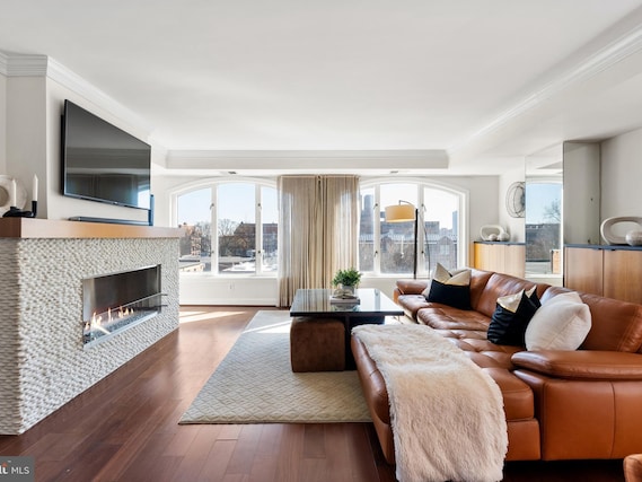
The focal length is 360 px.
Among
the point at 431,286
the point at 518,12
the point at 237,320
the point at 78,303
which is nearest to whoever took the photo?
the point at 518,12

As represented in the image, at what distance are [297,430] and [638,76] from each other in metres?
3.20

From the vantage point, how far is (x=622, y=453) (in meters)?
1.85

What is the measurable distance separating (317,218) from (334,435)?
4257 mm

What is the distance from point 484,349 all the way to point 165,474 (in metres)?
2.16

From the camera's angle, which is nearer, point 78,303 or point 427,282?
point 78,303

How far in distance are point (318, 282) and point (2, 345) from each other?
443 centimetres

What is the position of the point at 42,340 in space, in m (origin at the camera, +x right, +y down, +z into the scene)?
(-1.92, 0.68, 2.46)

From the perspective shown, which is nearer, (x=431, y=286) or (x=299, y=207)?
(x=431, y=286)

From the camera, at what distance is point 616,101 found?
9.22ft

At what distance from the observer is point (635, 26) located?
2247 mm

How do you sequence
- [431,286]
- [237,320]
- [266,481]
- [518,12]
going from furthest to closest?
[237,320]
[431,286]
[518,12]
[266,481]

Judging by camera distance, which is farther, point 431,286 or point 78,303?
point 431,286

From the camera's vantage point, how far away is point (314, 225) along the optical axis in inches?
244

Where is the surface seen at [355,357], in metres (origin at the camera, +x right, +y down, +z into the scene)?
(0.26, 0.88, 2.73)

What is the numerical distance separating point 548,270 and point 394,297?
192 cm

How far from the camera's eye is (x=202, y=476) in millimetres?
1856

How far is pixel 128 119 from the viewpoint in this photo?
3869mm

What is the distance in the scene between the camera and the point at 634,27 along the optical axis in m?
2.26

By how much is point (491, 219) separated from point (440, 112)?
3293mm

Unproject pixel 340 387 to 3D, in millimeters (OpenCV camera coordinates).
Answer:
(153, 1179, 2892)

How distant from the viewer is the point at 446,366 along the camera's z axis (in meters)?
2.04

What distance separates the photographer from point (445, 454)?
175 centimetres
